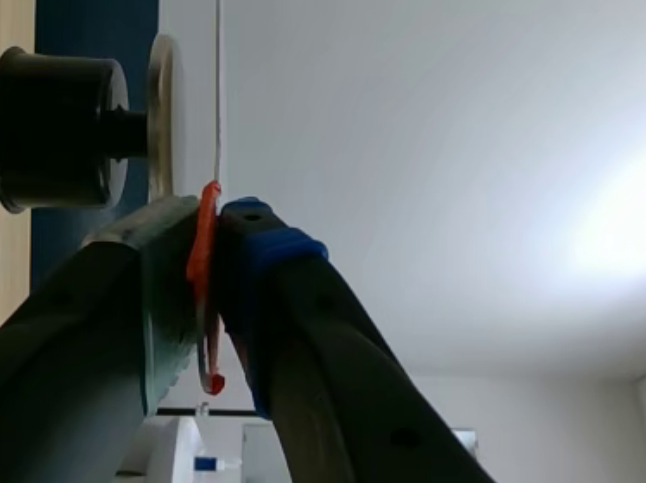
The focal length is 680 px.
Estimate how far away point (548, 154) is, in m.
1.403
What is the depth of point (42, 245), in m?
0.578
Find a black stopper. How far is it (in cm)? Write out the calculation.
Pixel: (64, 133)
Edge pixels: (66, 57), (66, 206)
Size in pixels = 206 − 57 = 149 px
True size ≈ 3.4 cm
Distance = focal length × true size / size in pixels = 680 × 3.4 / 149 = 15.5 cm
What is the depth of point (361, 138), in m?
1.379
